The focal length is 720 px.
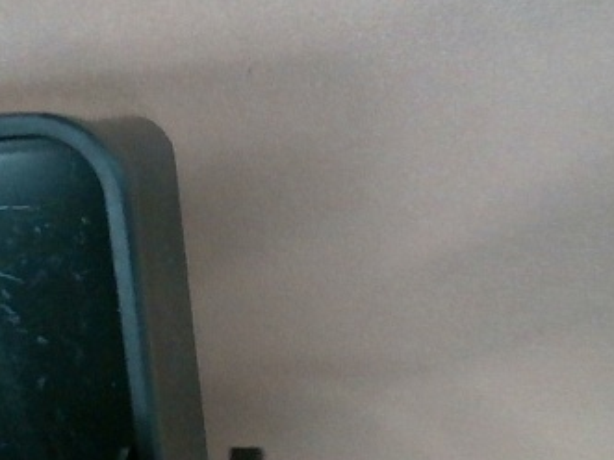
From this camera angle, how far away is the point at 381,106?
20.0 cm

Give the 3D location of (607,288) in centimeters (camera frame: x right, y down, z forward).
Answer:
(8.6, 1.7, 21.4)

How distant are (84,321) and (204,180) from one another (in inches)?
2.07

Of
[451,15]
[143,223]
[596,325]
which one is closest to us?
[143,223]

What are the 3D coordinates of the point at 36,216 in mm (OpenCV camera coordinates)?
(-75, -4, 192)

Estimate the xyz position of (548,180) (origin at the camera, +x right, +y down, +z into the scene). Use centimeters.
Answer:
(6.7, -1.4, 20.7)

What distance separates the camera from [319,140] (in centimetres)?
20.2

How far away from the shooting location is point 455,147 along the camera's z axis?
203 millimetres

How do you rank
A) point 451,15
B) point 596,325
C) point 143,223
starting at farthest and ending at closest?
1. point 596,325
2. point 451,15
3. point 143,223

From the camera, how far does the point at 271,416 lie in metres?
0.221

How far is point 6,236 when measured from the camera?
193 millimetres

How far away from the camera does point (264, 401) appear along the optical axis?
22.0 centimetres

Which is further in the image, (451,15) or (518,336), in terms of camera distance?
(518,336)

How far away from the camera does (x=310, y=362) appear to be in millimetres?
218

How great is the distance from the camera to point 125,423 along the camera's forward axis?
204 millimetres

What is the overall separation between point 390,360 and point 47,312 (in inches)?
4.00

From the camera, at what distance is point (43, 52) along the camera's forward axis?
19.3cm

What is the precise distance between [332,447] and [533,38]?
0.436ft

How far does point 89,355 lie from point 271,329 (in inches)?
2.11

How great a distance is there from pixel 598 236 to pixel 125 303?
142mm

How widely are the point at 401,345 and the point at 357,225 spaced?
0.039 meters

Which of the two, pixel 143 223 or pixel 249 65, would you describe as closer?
pixel 143 223
